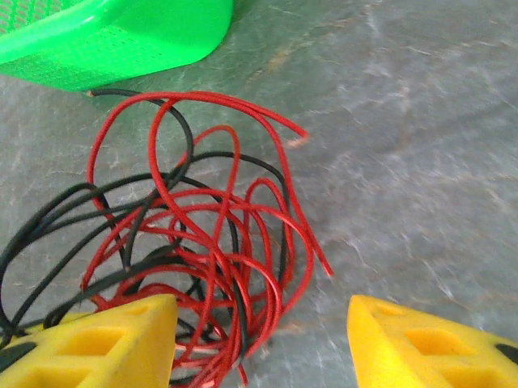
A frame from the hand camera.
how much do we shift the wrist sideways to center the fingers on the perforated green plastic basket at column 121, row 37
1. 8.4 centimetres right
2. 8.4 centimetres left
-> 2.
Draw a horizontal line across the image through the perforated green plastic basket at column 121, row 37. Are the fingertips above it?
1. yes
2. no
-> 2.
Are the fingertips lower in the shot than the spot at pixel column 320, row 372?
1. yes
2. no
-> 2.
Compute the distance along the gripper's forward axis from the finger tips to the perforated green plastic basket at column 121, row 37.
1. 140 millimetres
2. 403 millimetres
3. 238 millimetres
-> 1.
